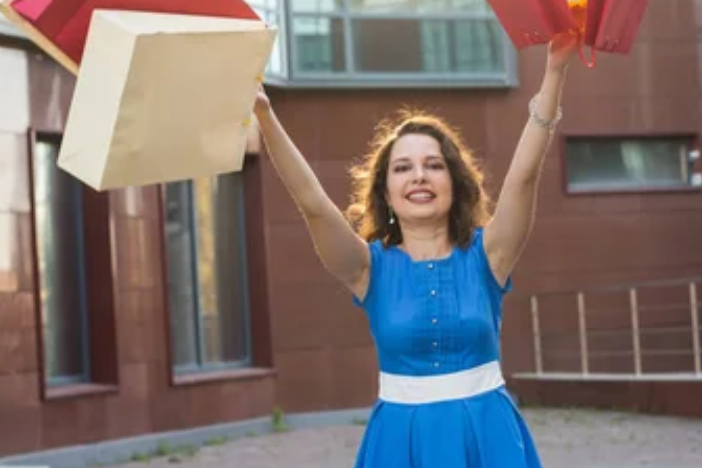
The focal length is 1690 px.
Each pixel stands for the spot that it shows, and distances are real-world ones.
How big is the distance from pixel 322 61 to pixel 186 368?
3732 mm

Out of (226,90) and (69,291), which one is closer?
(226,90)

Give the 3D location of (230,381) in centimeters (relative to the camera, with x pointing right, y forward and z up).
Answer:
(-123, 1739, -151)

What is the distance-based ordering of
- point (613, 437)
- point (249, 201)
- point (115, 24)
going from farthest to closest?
point (249, 201) → point (613, 437) → point (115, 24)

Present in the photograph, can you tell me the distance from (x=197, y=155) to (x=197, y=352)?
13930mm

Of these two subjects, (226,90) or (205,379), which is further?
(205,379)

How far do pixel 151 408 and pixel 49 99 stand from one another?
10.2 ft

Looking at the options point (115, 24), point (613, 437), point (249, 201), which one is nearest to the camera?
point (115, 24)

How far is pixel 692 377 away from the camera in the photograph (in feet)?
55.8

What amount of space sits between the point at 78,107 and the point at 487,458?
1318 mm

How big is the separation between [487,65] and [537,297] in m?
2.79

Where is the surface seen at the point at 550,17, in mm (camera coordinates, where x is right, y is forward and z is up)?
(470, 3962, 510)

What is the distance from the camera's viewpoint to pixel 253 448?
16028mm

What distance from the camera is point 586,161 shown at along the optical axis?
20.3 meters

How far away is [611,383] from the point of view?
18.2m

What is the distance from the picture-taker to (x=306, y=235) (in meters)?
18.4

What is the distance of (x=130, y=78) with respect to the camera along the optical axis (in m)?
3.43

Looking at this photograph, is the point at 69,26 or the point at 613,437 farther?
the point at 613,437

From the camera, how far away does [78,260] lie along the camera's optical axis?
15858 millimetres

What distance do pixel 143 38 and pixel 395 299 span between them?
1.10 metres

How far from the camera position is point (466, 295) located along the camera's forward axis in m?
4.16

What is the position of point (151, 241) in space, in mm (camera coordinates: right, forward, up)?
(-1916, 16359, -69)

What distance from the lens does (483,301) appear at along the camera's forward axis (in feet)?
13.7
